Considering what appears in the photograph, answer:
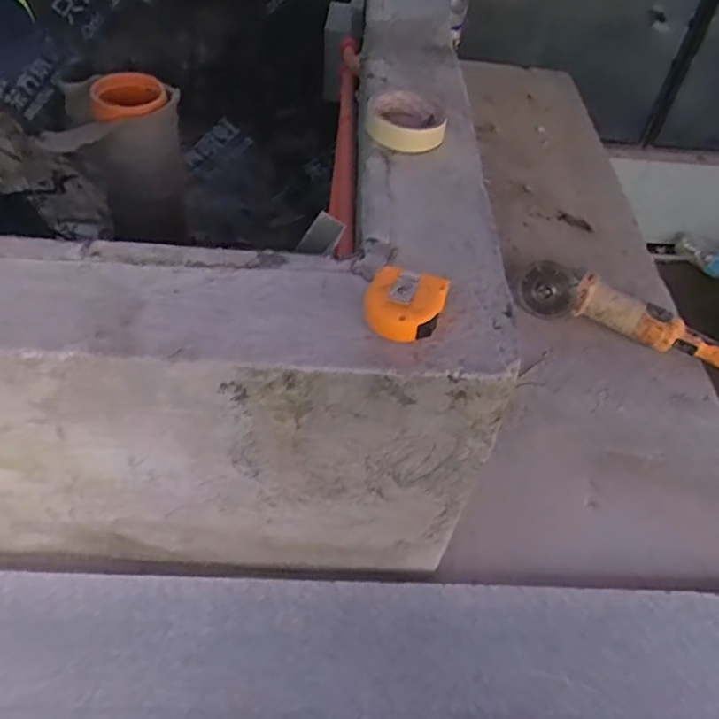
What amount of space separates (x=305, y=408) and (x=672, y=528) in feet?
1.97

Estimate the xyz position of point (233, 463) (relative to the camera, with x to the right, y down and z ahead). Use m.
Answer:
(-0.113, 0.093, 0.548)

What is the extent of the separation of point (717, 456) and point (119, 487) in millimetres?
820

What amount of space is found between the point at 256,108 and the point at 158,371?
153.5cm

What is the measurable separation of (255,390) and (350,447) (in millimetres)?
109

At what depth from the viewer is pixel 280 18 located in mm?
1612

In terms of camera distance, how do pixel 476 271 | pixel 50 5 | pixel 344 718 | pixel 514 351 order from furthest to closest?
pixel 50 5 → pixel 344 718 → pixel 476 271 → pixel 514 351

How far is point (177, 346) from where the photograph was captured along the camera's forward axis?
1.479 ft

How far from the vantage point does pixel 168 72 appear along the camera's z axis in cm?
171.7

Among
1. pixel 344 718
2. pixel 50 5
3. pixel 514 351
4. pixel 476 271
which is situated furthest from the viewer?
pixel 50 5

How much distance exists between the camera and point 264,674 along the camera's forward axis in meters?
0.65

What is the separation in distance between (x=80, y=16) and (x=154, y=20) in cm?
18.7

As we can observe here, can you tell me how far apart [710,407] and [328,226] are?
2.498 feet

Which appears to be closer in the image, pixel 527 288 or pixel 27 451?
pixel 27 451

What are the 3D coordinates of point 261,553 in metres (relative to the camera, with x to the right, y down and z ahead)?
(-0.112, 0.223, 0.706)

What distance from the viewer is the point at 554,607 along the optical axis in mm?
711

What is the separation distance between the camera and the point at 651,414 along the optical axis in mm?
967

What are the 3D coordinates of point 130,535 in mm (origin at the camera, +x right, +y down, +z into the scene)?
(-253, 194, 679)

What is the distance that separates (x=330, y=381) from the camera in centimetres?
45.7

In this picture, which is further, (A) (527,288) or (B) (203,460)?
(A) (527,288)

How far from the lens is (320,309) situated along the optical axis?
0.49m

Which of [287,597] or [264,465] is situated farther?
[287,597]

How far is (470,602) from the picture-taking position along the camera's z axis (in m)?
0.71
